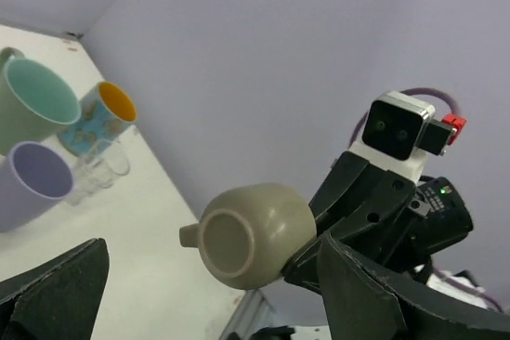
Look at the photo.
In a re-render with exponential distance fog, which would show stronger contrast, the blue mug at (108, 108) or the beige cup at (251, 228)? the beige cup
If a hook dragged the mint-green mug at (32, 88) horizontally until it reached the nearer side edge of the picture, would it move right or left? left
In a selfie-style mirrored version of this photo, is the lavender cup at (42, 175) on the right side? yes
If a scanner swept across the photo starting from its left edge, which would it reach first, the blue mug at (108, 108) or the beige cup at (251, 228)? the blue mug
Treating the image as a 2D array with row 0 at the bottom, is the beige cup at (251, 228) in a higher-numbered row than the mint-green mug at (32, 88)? no
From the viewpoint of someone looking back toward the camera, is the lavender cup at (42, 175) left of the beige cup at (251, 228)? no
